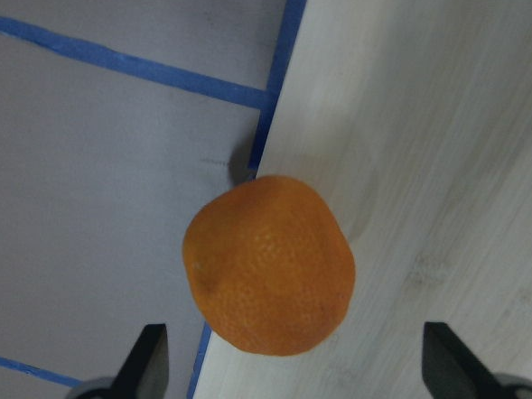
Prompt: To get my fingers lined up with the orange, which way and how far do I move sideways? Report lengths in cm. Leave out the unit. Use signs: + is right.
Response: -0.8

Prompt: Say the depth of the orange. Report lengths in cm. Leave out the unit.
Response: 15.4

